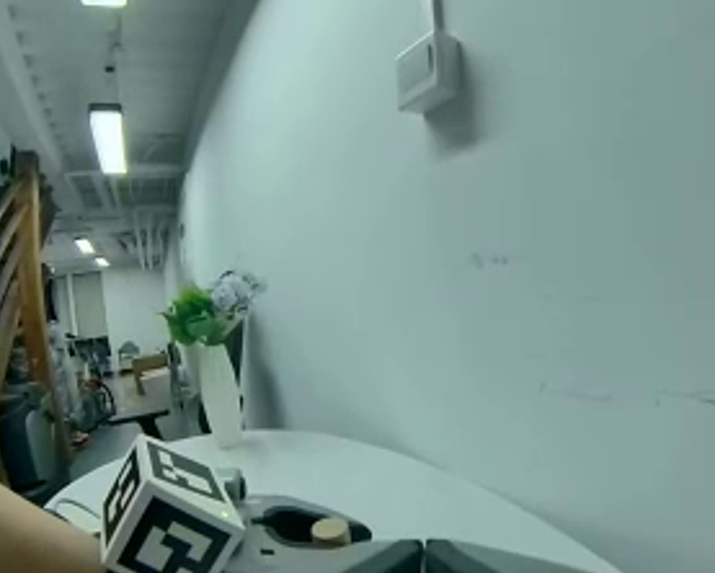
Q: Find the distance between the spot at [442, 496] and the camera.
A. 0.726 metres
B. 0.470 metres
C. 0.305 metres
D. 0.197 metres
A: B
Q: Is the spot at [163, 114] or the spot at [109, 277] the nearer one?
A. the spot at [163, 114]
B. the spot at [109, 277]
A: A
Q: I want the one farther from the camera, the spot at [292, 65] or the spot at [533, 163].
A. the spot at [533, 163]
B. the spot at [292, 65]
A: B
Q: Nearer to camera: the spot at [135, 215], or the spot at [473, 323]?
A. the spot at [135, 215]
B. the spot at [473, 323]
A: B
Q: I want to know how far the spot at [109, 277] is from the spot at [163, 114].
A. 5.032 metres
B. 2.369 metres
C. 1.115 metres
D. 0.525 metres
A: B
